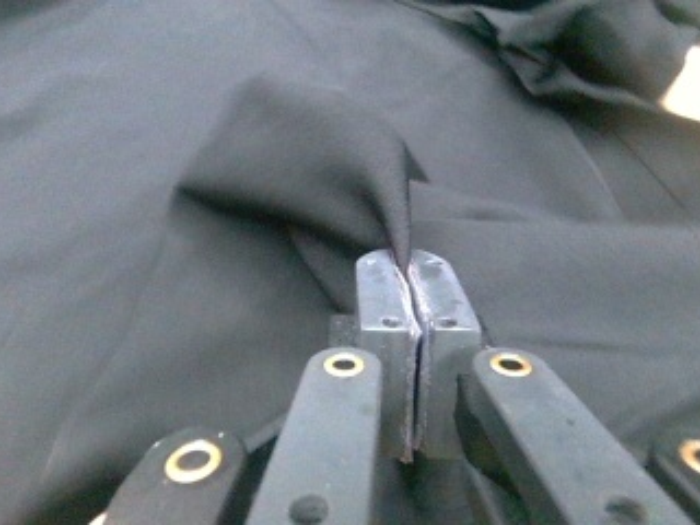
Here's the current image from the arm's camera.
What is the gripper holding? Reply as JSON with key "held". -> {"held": "dark fabric"}
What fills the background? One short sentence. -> Wrinkled dark fabric fills most of the background.
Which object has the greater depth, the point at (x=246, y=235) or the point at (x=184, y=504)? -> point at (x=246, y=235)
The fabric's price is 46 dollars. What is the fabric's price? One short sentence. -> The fabric's price is 46 dollars.
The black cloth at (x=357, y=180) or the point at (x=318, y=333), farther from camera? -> point at (x=318, y=333)
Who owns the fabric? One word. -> Unknown
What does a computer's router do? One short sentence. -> A router forwards data between computer networks.
